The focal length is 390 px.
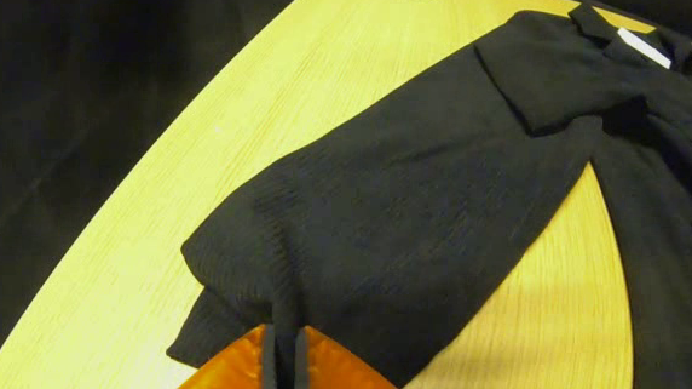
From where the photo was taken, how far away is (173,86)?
590 millimetres

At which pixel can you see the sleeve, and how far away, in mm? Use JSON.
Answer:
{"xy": [365, 229], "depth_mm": 170}

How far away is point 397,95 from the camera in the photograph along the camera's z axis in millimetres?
242

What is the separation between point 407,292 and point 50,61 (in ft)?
1.476

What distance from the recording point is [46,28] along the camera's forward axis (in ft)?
0.964

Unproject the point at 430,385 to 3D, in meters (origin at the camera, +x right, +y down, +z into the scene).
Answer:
(0.033, 0.080, 0.124)

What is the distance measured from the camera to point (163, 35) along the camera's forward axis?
20.59 inches

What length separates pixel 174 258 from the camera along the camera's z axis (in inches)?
6.19

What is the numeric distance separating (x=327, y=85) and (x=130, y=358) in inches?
8.73

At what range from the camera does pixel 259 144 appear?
0.693 ft

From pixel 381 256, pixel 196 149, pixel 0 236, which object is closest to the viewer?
pixel 381 256

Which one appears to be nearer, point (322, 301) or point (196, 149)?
point (322, 301)

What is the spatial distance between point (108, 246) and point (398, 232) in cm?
13.7

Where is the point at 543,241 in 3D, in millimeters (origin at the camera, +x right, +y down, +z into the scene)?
(99, 27, 172)

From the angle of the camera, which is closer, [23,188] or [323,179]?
[323,179]

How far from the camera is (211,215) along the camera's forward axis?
170mm

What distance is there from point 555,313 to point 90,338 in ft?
0.656

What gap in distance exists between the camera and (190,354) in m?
0.125
